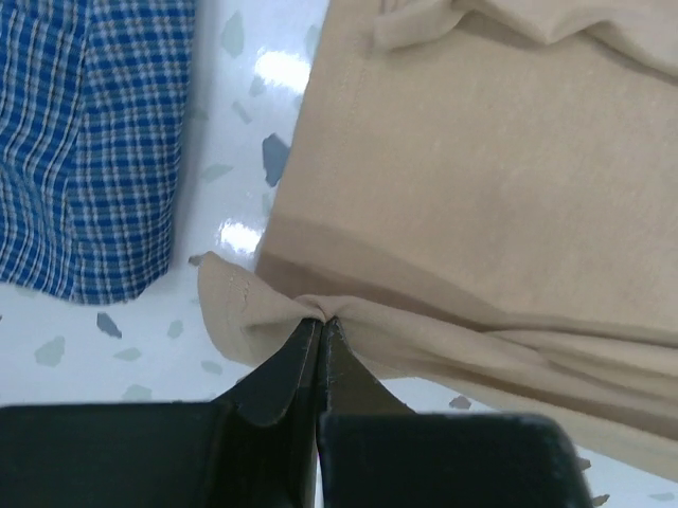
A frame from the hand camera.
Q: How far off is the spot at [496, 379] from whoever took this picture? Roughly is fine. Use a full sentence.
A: The spot at [496, 379] sits 7 inches from the camera.
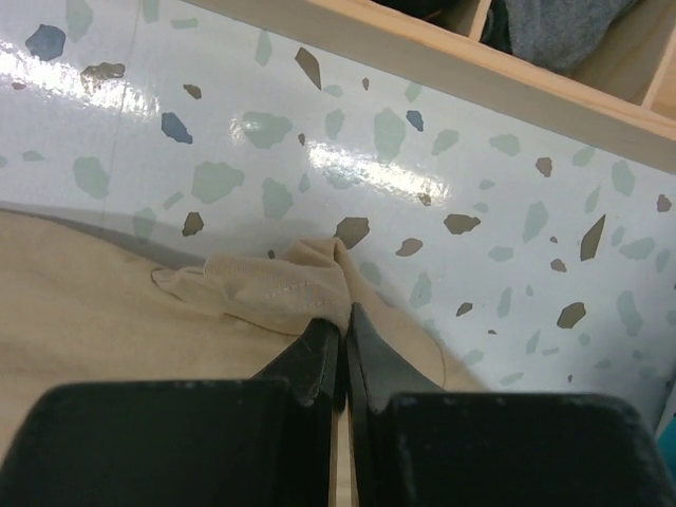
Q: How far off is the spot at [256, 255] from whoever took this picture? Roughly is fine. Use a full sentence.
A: The spot at [256, 255] sits 8 inches from the camera.
